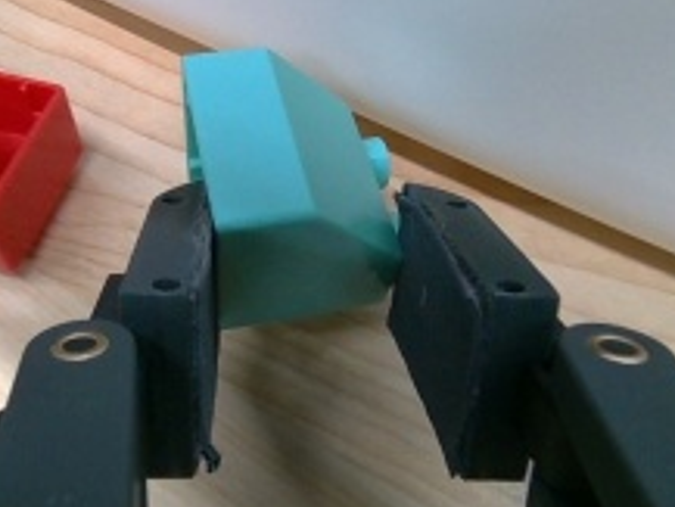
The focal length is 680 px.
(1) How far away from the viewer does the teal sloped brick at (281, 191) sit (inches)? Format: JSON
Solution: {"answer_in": 3}
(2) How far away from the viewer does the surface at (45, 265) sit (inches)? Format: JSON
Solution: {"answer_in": 5}
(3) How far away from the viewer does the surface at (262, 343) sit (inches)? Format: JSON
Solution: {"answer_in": 5}
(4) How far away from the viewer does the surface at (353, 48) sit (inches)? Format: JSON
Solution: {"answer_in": 5}
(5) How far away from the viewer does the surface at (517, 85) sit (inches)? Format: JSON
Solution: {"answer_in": 4}
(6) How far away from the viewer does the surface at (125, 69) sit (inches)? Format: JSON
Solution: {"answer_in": 6}
